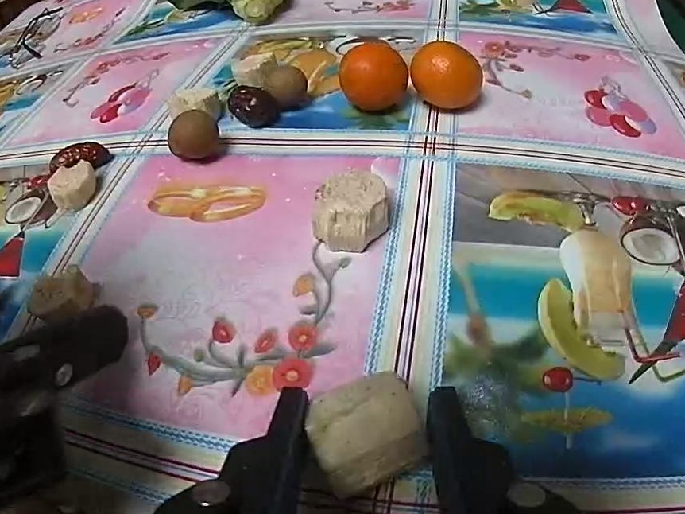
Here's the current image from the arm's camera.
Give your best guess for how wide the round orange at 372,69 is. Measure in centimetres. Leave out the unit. 3.0
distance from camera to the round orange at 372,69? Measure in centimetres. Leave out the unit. 19.9
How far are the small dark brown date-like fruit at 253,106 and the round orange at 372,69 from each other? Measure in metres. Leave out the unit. 0.055
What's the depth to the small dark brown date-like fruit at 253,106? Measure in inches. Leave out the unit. 8.1
